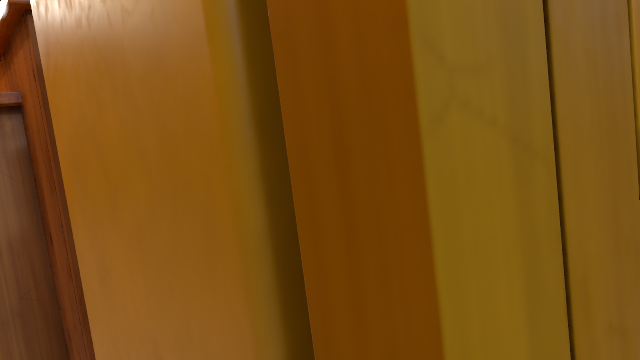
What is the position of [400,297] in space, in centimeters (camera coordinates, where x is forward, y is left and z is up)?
(20.0, -3.3, -4.8)

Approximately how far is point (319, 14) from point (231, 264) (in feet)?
0.61

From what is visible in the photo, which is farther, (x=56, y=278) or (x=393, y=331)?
(x=56, y=278)

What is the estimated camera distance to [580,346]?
25.4cm

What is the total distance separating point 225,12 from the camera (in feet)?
0.98

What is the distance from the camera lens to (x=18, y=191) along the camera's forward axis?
147.5 centimetres

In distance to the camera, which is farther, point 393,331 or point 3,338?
point 3,338

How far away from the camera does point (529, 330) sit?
223mm

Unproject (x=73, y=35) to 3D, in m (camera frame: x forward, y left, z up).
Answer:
(0.557, 0.281, 0.165)

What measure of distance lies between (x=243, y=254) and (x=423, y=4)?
0.660 ft

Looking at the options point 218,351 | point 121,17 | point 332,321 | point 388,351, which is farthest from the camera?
point 121,17

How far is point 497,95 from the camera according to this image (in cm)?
20.7

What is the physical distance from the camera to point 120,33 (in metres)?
0.43

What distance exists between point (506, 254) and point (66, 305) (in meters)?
1.50

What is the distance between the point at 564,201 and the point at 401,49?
127mm

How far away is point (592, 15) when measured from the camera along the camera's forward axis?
0.26 metres

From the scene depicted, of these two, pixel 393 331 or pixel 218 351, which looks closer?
pixel 393 331

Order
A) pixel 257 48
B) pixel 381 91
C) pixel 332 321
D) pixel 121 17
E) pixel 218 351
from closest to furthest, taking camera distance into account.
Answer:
1. pixel 381 91
2. pixel 332 321
3. pixel 257 48
4. pixel 218 351
5. pixel 121 17

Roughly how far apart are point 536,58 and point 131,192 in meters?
0.39

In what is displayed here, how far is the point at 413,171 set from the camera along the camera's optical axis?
0.18 meters

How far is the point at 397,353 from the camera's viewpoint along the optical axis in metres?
0.21

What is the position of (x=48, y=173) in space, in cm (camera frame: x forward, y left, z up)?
(129.7, 71.9, 1.7)

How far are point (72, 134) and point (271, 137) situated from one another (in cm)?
44.2
